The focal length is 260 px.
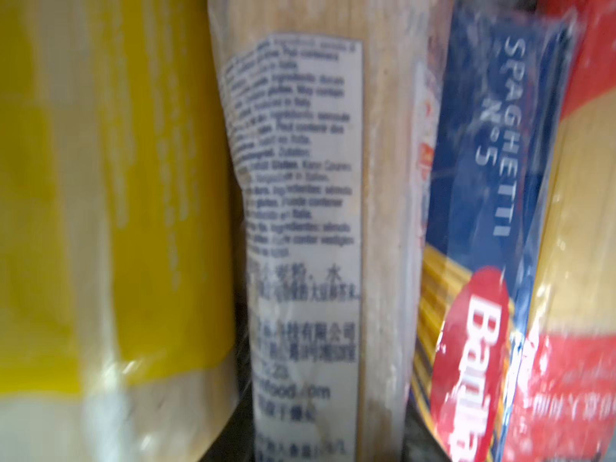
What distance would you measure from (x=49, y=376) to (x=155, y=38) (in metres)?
0.087

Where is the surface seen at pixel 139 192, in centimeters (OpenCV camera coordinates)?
(-4.4, -1.0, 7.1)

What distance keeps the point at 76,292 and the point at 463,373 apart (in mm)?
131

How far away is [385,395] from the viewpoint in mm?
58

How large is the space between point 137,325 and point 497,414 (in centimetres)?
14.0

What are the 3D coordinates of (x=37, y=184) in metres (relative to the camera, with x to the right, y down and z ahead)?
(-0.067, -0.011, 0.069)

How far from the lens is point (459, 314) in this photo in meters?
0.098

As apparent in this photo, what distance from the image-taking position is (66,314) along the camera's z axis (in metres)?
0.073

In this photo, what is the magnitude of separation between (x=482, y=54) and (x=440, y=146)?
0.115 ft

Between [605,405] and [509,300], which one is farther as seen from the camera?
[605,405]

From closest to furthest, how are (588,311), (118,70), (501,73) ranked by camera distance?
(118,70) < (501,73) < (588,311)

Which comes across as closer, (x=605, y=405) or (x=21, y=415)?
(x=21, y=415)

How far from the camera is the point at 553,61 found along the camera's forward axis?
9.5 centimetres

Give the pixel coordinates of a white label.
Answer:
(303, 200)

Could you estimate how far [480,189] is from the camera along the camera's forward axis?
0.093m

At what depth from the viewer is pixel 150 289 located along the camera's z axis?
7.5 centimetres

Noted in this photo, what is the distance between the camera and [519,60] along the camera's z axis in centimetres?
9.1

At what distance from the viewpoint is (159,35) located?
0.066 metres
